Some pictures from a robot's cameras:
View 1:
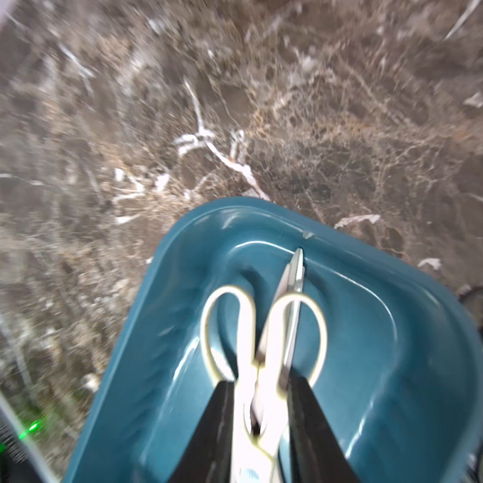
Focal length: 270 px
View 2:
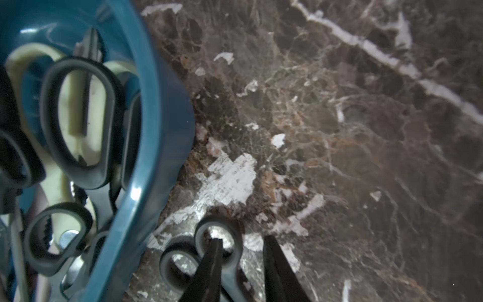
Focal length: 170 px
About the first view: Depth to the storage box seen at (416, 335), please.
6.3 in
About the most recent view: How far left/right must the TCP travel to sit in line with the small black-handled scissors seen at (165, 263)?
left by 2.1 in
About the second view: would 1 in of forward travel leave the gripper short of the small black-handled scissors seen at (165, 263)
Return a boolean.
false
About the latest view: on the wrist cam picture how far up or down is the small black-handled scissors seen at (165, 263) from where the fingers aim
down by 1.3 in
